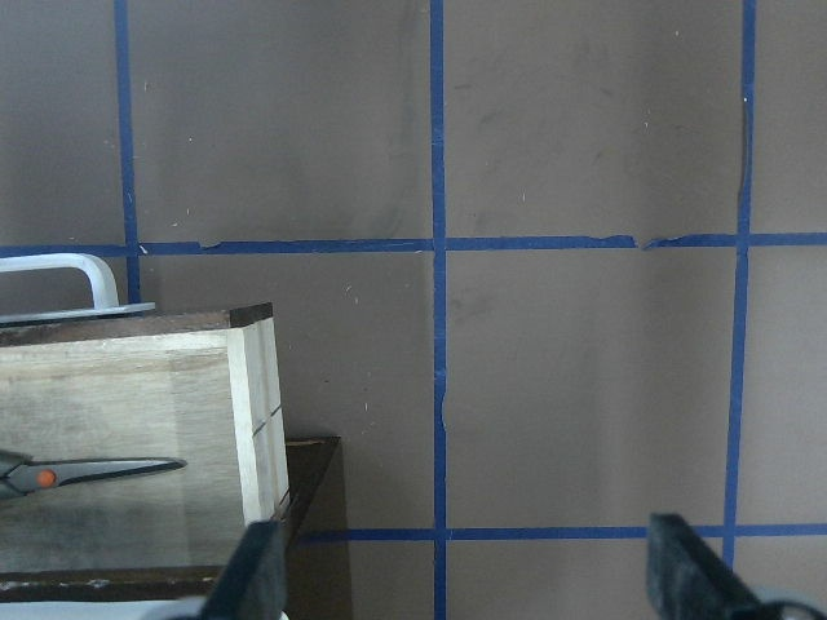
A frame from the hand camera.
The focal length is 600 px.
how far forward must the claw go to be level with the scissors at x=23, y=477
18.7 cm ahead.

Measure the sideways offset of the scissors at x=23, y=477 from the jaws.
Should be 24.7 cm to the left.

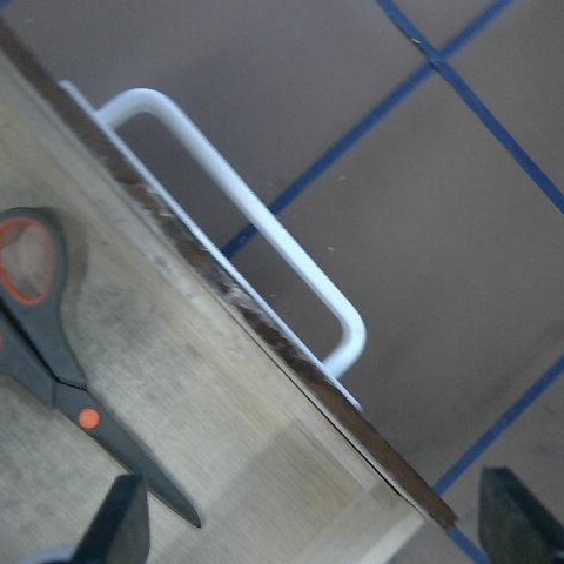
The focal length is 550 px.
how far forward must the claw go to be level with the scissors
10.3 cm ahead.

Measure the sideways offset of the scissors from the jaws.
Should be 13.7 cm to the left.

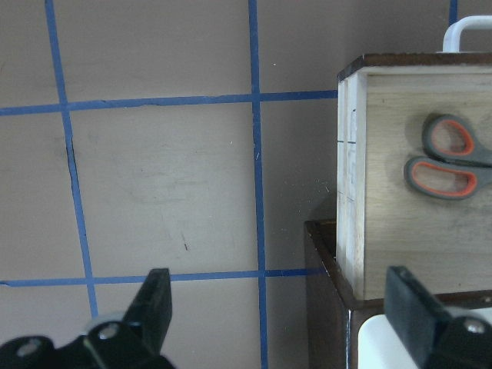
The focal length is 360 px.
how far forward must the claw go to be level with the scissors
18.7 cm ahead.

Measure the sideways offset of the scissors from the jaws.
Should be 18.0 cm to the right.

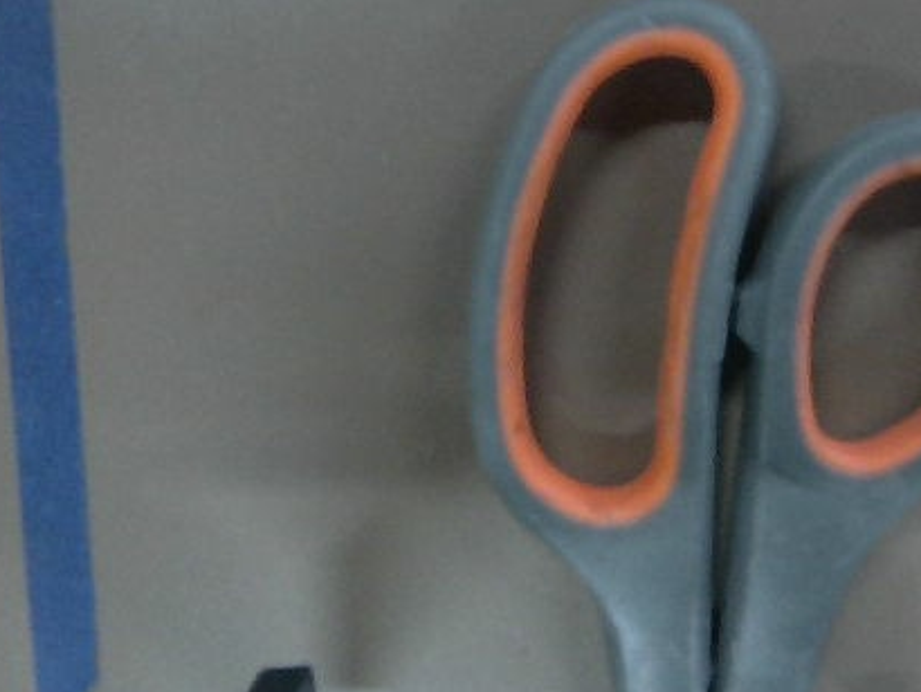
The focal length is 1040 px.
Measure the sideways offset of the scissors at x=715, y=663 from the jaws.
Should be 1.1 cm to the right.

